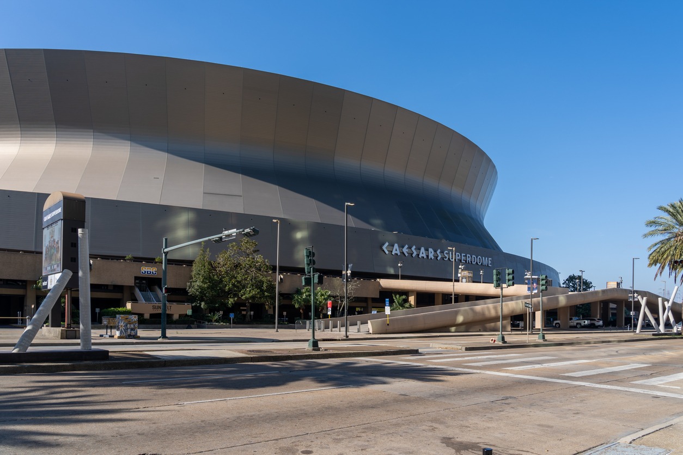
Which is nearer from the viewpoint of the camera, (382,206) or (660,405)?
(660,405)

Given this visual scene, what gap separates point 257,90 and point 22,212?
29.3 m

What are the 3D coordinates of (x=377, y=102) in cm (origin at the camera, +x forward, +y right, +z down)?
(7512, 484, -1696)

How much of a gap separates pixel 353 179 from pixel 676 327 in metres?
41.9

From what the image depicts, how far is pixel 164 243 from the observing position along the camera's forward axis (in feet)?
109

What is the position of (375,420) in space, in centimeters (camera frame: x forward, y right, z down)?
(900, 55, 315)

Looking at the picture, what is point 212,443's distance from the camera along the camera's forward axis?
23.9 ft

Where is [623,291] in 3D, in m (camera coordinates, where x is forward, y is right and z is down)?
(67.88, 34.55, 7.91)

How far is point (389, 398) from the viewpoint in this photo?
11242mm

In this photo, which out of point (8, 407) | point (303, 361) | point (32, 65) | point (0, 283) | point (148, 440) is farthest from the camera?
point (32, 65)

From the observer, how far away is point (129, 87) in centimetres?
6319

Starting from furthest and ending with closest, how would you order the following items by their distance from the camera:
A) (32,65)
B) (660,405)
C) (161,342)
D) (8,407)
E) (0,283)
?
1. (32,65)
2. (0,283)
3. (161,342)
4. (660,405)
5. (8,407)

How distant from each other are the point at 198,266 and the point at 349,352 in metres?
36.4

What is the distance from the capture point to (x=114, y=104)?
6353cm

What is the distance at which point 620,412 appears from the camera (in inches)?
413

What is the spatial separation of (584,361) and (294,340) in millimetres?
17215

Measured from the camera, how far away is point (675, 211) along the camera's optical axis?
1897 inches

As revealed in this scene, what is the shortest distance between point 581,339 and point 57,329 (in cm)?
3102

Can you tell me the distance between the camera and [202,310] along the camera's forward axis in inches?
2272

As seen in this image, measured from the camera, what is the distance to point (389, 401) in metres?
10.9

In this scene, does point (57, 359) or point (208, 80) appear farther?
point (208, 80)

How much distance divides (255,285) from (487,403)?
1771 inches

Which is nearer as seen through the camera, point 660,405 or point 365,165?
point 660,405
